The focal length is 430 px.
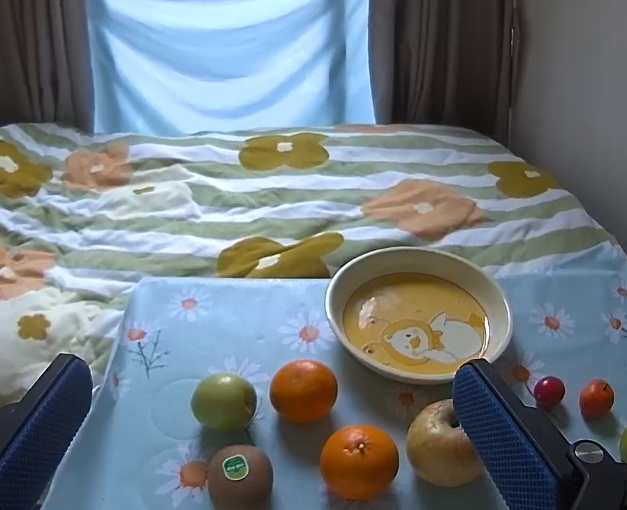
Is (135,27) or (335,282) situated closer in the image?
(335,282)

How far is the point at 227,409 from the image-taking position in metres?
0.32

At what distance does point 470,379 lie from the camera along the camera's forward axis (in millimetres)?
105

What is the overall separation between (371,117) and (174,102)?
0.79 m

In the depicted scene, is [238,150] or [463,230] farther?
[238,150]

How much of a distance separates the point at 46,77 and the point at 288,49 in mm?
925

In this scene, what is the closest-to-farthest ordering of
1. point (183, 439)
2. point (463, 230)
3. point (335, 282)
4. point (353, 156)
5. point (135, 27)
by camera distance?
1. point (183, 439)
2. point (335, 282)
3. point (463, 230)
4. point (353, 156)
5. point (135, 27)

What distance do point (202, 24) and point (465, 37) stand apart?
98.7cm

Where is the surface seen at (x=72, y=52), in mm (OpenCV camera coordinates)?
(-877, -747, 1278)

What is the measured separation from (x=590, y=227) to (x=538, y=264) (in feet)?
0.70

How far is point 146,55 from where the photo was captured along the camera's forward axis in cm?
142.9

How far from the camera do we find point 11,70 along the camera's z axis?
3.846 feet

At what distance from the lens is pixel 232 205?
102.1 centimetres

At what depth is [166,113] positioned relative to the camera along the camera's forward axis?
5.130ft

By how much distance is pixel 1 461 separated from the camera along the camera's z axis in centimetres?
6.0

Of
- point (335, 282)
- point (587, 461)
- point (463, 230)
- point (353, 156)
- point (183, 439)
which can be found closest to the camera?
point (587, 461)

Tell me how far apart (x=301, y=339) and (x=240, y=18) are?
1396 millimetres

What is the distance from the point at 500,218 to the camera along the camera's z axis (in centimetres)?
95.3

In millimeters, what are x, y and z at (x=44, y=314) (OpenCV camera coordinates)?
(-488, 114, 673)

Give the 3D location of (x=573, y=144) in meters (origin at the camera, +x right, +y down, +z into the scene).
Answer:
(0.835, -0.336, 1.158)

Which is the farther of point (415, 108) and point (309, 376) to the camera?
point (415, 108)

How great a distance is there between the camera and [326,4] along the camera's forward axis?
1429mm

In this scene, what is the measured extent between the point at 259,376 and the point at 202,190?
2.451 feet
